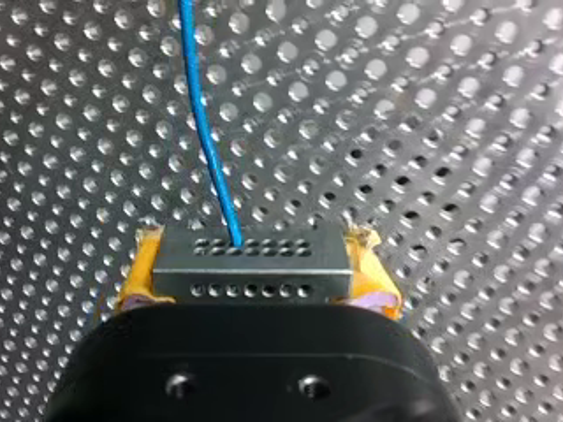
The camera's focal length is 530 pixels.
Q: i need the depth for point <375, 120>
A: approx. 10.8 in
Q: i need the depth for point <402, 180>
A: approx. 11.3 in
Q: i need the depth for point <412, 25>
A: approx. 10.1 in
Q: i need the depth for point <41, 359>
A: approx. 15.0 in
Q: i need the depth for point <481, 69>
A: approx. 10.1 in
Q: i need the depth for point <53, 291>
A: approx. 14.0 in
